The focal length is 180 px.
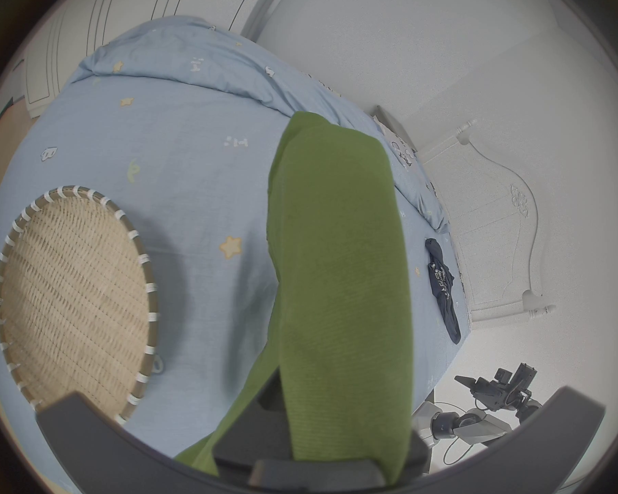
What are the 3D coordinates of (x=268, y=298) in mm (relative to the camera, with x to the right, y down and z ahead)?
(-63, 80, 267)

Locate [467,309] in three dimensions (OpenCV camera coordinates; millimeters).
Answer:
(1035, 406, 865)

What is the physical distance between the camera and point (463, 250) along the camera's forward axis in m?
0.983

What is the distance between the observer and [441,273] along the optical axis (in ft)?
2.070

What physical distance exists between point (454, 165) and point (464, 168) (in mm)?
82

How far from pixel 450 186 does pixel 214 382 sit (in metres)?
1.614

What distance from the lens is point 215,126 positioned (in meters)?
0.317

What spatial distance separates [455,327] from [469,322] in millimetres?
434

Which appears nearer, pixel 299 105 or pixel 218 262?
pixel 218 262

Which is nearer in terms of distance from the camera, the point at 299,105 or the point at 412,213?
the point at 299,105

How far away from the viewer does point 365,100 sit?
125.2 centimetres

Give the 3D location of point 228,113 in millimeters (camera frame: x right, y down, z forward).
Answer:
(-197, -325, 349)

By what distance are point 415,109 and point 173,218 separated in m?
2.106

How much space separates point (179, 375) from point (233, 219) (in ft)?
0.792

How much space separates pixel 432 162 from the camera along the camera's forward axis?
1.186 m

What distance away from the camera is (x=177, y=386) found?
155mm

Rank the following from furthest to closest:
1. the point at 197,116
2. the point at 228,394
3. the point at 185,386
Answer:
1. the point at 197,116
2. the point at 228,394
3. the point at 185,386

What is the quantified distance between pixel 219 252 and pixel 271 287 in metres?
0.097

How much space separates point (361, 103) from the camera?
1.285m

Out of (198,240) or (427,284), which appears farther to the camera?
(427,284)

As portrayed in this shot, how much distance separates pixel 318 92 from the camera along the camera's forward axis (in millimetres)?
477

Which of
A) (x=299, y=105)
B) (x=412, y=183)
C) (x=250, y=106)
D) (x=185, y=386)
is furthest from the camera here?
(x=412, y=183)

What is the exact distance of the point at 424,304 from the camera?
534mm
